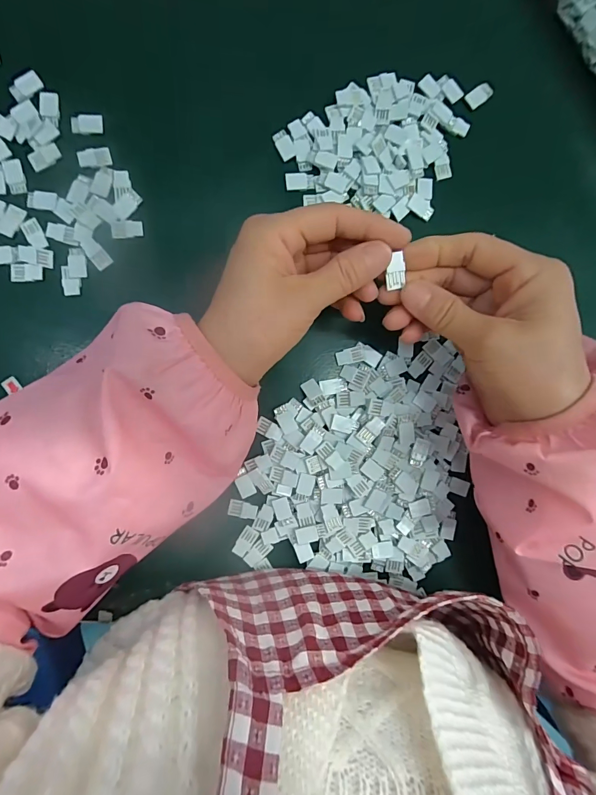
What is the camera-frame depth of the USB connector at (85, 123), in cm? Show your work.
Edge pixels: (70, 124), (103, 124)
Actual size parallel to the image plane ≈ 2.3 cm
Apparent size = 103 − 70 = 33 px
Focal length ≈ 380 px
Distance = focal length × actual size ÷ apparent size = 380 × 2.3 ÷ 33 = 26.5 cm
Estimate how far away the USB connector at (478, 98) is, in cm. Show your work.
Edge pixels: (467, 105), (491, 87)
Actual size parallel to the image plane ≈ 2.3 cm
Apparent size = √((491 − 467)² + (105 − 87)²) = 30 px
Distance = focal length × actual size ÷ apparent size = 380 × 2.3 ÷ 30 = 29.1 cm
